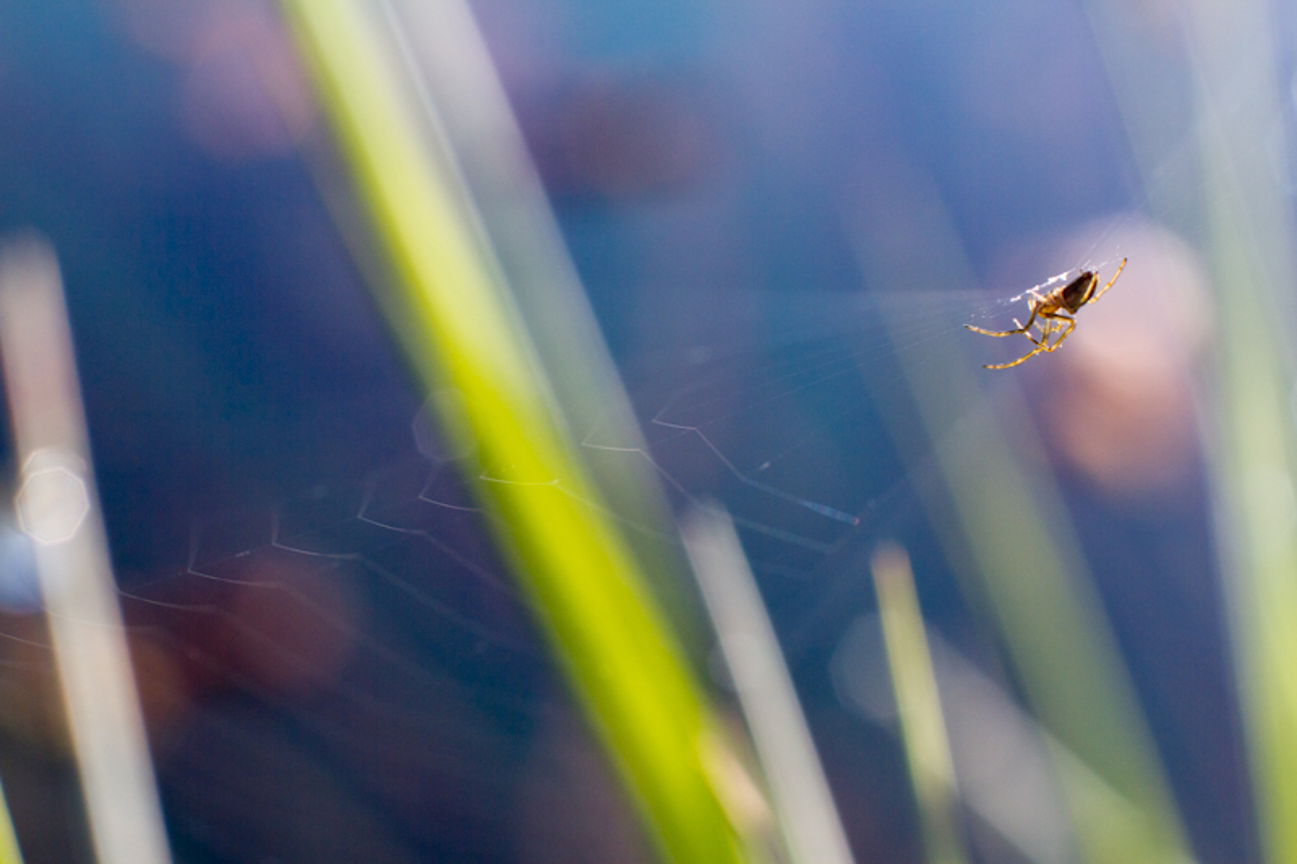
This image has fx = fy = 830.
how far away is the spider @ column 1054, row 313 from the camera in this shot
(in inches) Format: JSON
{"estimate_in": 2.6}
In this picture, how far from the camera is the spot at column 265, row 120, in inches? Format: JSON
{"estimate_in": 3.4}
camera to the spot at column 145, row 555 distance pls
(in inches) Format: JSON
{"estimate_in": 3.1}
Estimate how far the spot at column 265, row 111 lies from the spider @ column 1054, row 313 in the physical scene. (in inches) Format: JSON
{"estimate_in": 3.1}
How far are the spot at column 145, row 555 and the spot at column 265, row 120 from each other, in inches? Format: JSON
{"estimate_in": 1.8}
What distance separates the spot at column 388, row 670 from the camera, in inches? Format: JSON
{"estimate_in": 3.3}
